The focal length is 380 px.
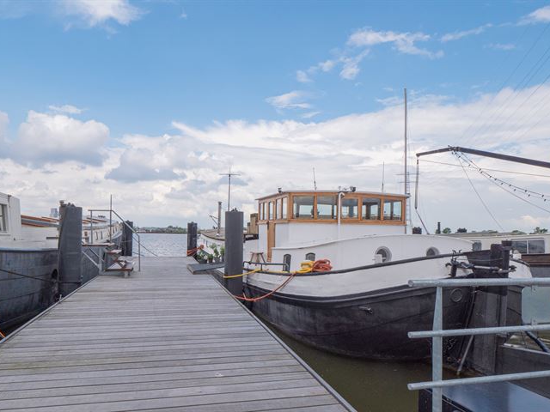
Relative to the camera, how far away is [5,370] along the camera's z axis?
379 centimetres

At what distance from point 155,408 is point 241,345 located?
5.90 ft

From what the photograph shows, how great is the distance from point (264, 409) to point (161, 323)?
10.1ft

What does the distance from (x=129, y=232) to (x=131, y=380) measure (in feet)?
55.3

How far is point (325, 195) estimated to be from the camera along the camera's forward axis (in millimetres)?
10364

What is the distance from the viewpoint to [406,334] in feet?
23.5

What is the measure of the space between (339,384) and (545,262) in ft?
41.5

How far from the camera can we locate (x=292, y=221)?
1031 centimetres

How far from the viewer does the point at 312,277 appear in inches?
321

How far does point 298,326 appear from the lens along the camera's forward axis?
8.72 m

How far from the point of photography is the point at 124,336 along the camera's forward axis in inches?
199

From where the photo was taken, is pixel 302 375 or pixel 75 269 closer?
pixel 302 375

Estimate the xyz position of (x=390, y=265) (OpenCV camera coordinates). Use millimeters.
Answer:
(2153, 1118, 7248)

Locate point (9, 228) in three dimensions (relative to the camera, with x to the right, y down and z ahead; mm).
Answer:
(-7721, 668, 10940)

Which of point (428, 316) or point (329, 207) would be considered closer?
point (428, 316)

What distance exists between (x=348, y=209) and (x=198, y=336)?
638 cm

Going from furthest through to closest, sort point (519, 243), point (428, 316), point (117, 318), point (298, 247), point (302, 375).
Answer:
point (519, 243) → point (298, 247) → point (428, 316) → point (117, 318) → point (302, 375)

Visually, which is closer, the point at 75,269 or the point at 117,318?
the point at 117,318

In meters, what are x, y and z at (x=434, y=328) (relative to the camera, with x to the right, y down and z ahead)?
(0.97, 0.75, 2.38)

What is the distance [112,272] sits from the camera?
11071 mm

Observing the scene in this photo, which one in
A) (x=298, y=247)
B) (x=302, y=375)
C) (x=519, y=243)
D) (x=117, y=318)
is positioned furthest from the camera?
(x=519, y=243)

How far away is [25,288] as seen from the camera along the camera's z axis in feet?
30.9

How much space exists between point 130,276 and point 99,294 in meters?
2.78
